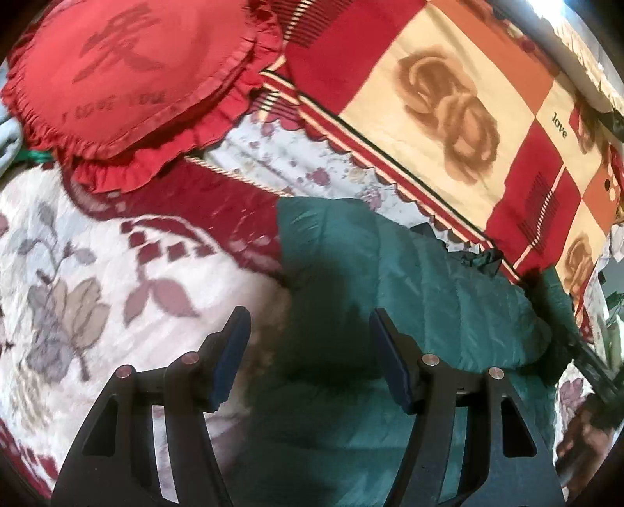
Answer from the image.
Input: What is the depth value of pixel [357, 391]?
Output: About 14.7 cm
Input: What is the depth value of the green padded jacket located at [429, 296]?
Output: About 19.6 cm
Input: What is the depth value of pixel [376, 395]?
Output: About 14.7 cm
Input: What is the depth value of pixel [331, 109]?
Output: About 26.4 cm
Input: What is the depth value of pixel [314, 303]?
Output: About 16.8 cm
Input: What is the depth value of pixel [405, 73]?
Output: About 24.4 cm
